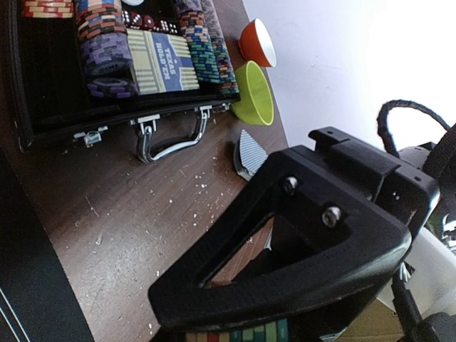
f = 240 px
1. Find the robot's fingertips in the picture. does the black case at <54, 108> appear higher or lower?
higher
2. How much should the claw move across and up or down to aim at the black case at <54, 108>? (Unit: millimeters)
124 mm left; 76 mm up
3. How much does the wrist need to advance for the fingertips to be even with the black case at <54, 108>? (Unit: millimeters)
roughly 69 mm
